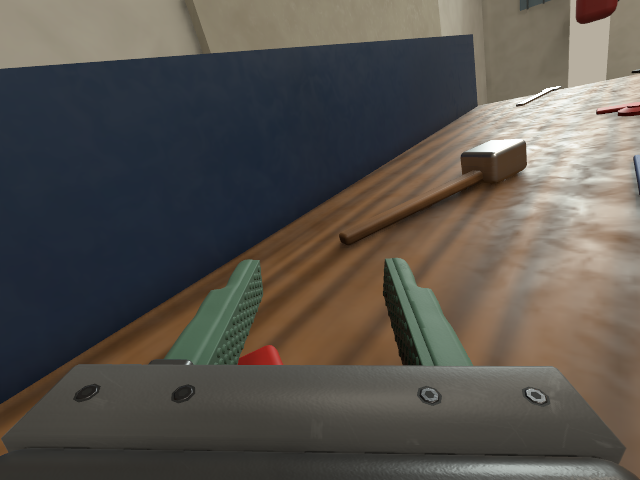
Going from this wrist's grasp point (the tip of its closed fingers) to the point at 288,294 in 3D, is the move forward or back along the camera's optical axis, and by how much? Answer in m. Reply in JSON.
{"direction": "forward", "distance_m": 0.157}

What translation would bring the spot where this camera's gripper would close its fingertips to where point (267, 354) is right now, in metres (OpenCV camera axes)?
(-0.028, 0.041, 0.005)

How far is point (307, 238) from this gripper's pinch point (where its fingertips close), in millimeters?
283

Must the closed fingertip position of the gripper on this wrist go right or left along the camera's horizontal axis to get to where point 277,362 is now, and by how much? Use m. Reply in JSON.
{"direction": "left", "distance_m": 0.022}

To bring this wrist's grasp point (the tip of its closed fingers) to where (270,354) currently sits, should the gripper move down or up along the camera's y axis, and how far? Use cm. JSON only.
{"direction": "down", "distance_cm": 4.1}

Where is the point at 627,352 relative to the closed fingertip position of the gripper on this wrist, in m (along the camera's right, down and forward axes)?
(0.162, 0.041, 0.010)

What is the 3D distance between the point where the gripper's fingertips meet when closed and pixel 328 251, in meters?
0.225

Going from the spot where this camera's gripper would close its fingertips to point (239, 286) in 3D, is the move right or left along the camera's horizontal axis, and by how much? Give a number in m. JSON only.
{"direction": "left", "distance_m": 0.035}

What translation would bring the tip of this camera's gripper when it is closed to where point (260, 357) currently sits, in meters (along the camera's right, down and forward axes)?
(-0.032, 0.042, 0.005)

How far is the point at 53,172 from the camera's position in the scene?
0.294 meters

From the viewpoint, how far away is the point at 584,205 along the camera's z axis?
0.331m

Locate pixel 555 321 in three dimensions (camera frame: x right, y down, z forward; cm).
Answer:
(14.8, 5.1, 20.4)

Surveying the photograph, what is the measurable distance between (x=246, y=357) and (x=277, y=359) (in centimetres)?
1.8

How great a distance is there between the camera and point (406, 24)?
4189 millimetres

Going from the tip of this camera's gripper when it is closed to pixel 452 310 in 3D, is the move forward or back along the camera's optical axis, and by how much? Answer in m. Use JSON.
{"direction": "forward", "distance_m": 0.075}

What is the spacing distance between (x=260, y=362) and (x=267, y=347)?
11 mm

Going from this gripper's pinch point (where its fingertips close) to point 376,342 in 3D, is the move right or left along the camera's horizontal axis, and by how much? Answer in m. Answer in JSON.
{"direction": "right", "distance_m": 0.038}

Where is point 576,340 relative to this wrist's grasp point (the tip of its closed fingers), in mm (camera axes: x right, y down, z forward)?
(147, 40, 25)

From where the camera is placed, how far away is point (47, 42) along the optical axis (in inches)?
62.65
